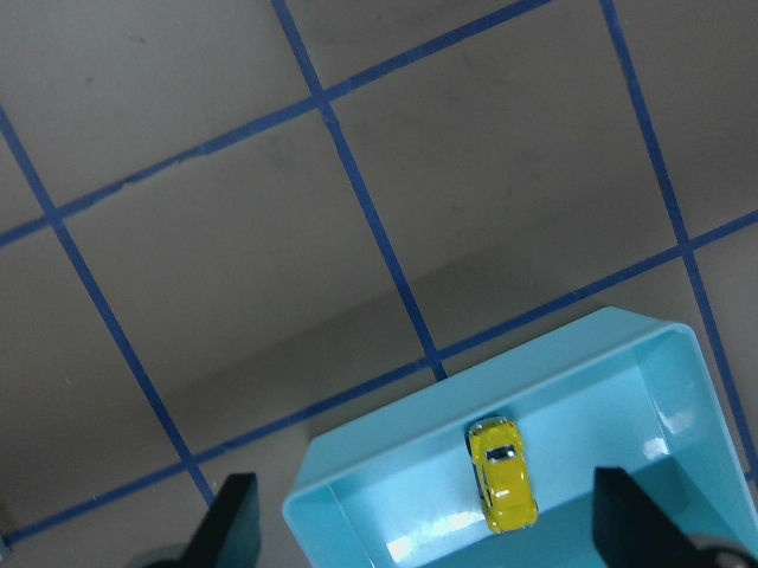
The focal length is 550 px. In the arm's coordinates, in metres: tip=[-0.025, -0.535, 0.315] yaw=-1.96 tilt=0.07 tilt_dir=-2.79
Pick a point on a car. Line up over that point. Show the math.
Car: at (495, 444)
Spot straight below the gripper: (379, 298)
Gap right in the picture ≈ 0.097 m
Gap up in the picture ≈ -0.126 m
Picture right, in the arm's axes = (cos(yaw), sin(yaw)) = (cos(-1.96), sin(-1.96)) = (-0.379, -0.925)
Picture up, in the arm's axes = (-sin(yaw), cos(yaw)) = (0.925, -0.379)
Move = gap right × picture right + gap up × picture up = 0.097 × (-0.379, -0.925) + (-0.126) × (0.925, -0.379) = (-0.153, -0.042) m
Goal = tip + move = (-0.025, -0.535) + (-0.153, -0.042) = (-0.178, -0.577) m
Distance to move = √((-0.153)² + (-0.042)²) = 0.159 m
Lined up already (within 0.02 m)? 0.159 ≥ 0.02, so no
